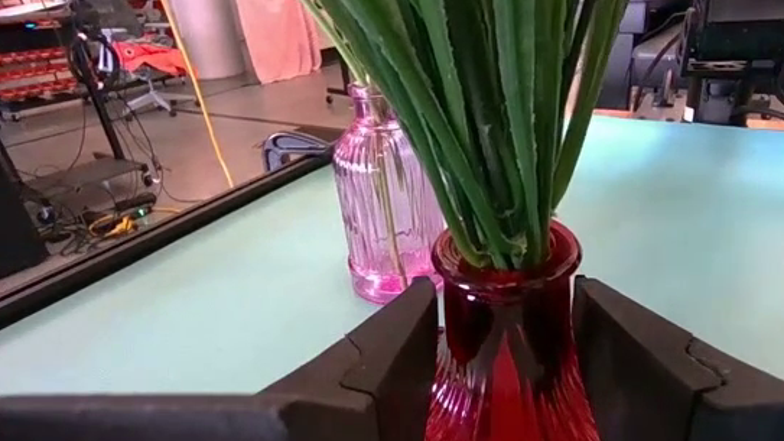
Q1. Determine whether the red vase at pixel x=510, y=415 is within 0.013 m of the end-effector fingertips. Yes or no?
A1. No.

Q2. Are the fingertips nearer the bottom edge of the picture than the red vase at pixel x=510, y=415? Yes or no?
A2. No.

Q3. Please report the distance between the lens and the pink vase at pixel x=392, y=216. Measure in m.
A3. 0.259

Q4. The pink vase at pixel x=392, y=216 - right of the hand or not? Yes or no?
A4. No.

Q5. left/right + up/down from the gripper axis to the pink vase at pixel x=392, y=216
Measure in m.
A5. left: 0.049, down: 0.033

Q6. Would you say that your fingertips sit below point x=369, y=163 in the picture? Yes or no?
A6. Yes.

